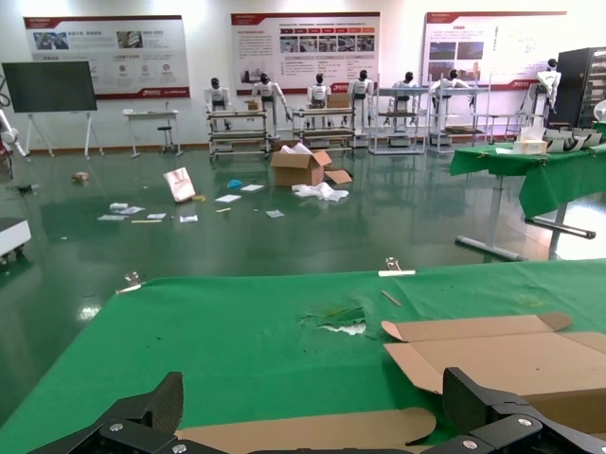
The spot at [486, 221] is how far from the spot at [295, 38]? (Unit: feet) Just the number. -> 18.1
Estimate depth: the spot at [283, 187]. (Unit: feet) Just the number. -> 15.0
From this vantage point, how far off is the spot at [307, 33]? (Unit: feet) Just the number. -> 23.2
